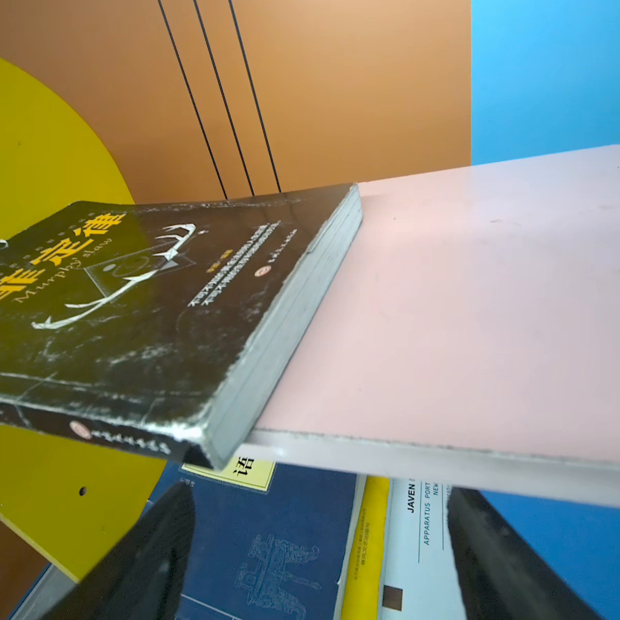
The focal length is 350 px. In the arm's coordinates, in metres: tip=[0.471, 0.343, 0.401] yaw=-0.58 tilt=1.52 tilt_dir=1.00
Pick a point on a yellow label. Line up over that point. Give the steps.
Yellow label: pixel (246, 472)
Going straight down, the gripper lands at: (315, 499)
Gap right in the image ≈ -0.104 m
Gap up in the image ≈ 0.142 m
Image right, in the arm's axes = (cos(yaw), sin(yaw)) = (cos(-0.58), sin(-0.58)) = (0.836, -0.548)
Image up, in the arm's axes = (-sin(yaw), cos(yaw)) = (0.548, 0.836)
Move = gap right × image right + gap up × image up = -0.104 × (0.836, -0.548) + 0.142 × (0.548, 0.836) = (-0.009, 0.176) m
Target = tip + move = (0.471, 0.343) + (-0.009, 0.176) = (0.462, 0.519) m
Distance to move = √((-0.009)² + 0.176²) = 0.176 m
Already lined up (within 0.02 m)? 0.176 ≥ 0.02, so no
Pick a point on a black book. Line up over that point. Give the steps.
Black book: pixel (119, 330)
Going straight down, the gripper lands at: (315, 499)
Gap right in the image ≈ -0.053 m
Gap up in the image ≈ 0.035 m
Image right, in the arm's axes = (cos(yaw), sin(yaw)) = (cos(-0.58), sin(-0.58)) = (0.836, -0.548)
Image up, in the arm's axes = (-sin(yaw), cos(yaw)) = (0.548, 0.836)
Move = gap right × image right + gap up × image up = -0.053 × (0.836, -0.548) + 0.035 × (0.548, 0.836) = (-0.025, 0.058) m
Target = tip + move = (0.471, 0.343) + (-0.025, 0.058) = (0.446, 0.401) m
Distance to move = √((-0.025)² + 0.058²) = 0.063 m
Already lined up (within 0.02 m)? 0.063 ≥ 0.02, so no
